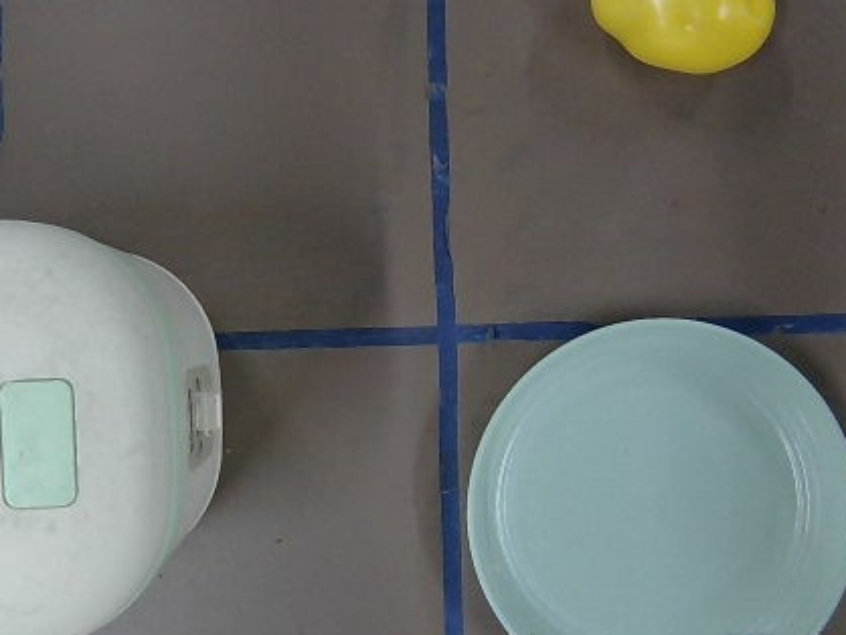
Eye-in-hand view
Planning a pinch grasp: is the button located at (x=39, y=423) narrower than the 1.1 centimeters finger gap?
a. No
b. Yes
a. No
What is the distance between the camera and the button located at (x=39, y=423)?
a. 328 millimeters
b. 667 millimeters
a. 328 millimeters
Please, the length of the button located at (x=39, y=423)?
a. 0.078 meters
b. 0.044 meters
b. 0.044 meters
